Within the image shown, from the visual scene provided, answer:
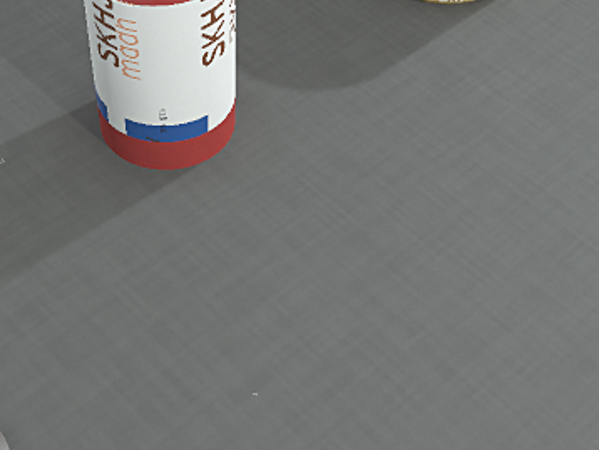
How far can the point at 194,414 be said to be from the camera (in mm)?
377

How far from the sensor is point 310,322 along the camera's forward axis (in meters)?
0.40

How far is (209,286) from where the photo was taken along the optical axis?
0.41 meters

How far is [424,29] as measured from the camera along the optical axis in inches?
19.71

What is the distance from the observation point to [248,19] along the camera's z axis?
1.642 feet

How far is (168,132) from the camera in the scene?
1.405ft

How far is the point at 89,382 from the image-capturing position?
38.3 cm
